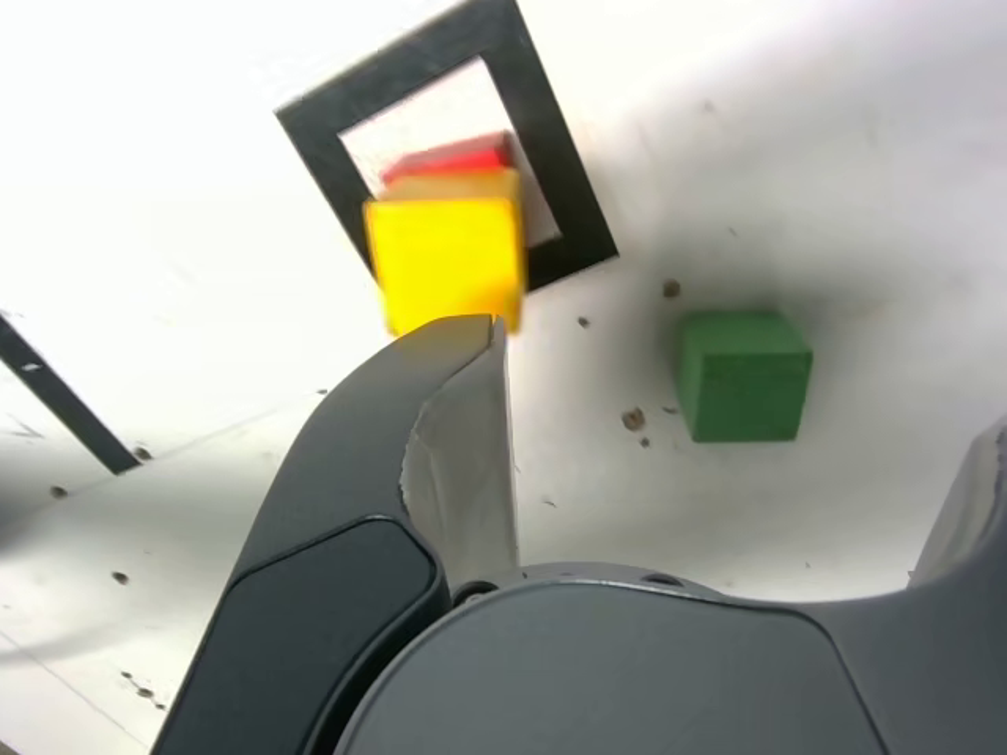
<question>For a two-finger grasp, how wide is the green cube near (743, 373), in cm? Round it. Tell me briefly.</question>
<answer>About 5 centimetres, judging by the image.</answer>
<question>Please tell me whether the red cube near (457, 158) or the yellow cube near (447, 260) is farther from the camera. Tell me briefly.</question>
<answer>It would be the red cube.</answer>
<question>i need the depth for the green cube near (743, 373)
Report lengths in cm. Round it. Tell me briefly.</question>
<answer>About 23 centimetres.</answer>
